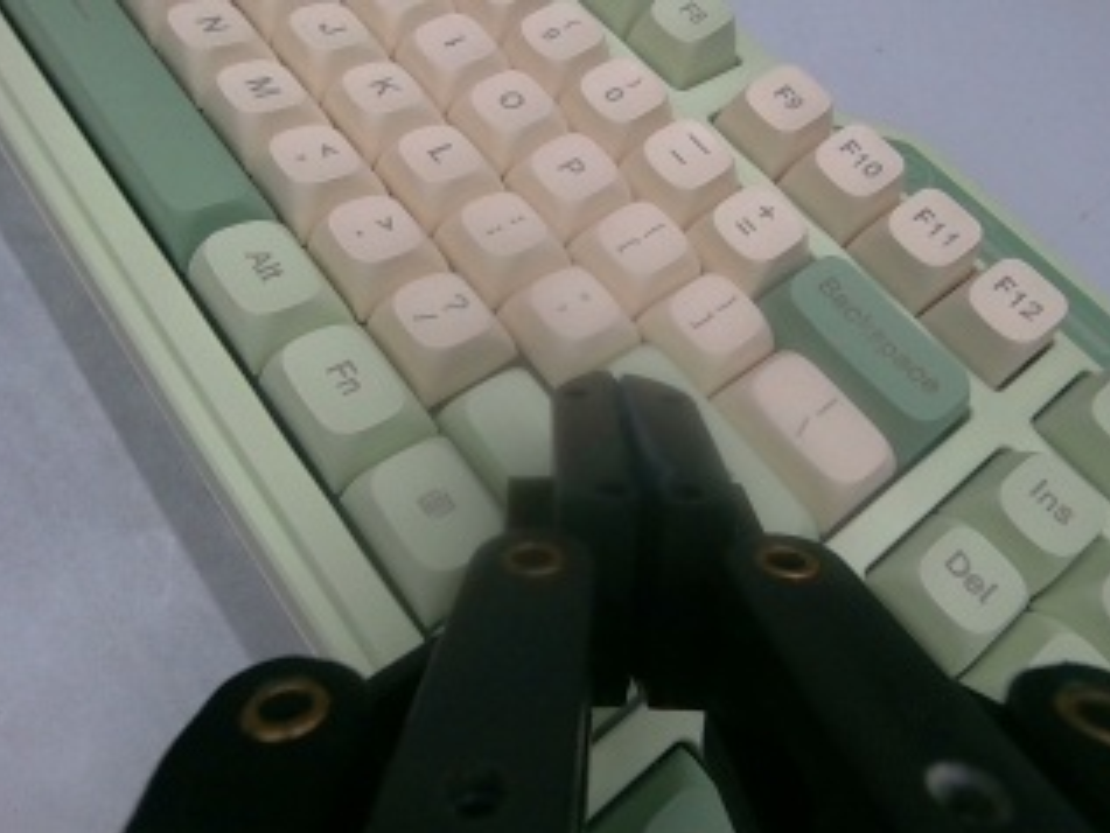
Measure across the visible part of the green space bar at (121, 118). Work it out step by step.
True size ≈ 1.7 cm
Edges: (92, 139), (173, 83)
Size in pixels = √((173 − 92)² + (139 − 83)²) = 98 px
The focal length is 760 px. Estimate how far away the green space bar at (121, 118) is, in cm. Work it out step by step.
Depth = focal length × true size / size in pixels = 760 × 1.7 / 98 = 13.2 cm
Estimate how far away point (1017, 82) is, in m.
0.242
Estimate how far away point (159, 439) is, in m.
0.129
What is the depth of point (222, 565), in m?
0.121
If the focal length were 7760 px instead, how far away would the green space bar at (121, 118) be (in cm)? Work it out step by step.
Depth = focal length × true size / size in pixels = 7760 × 1.7 / 98 = 134.6 cm
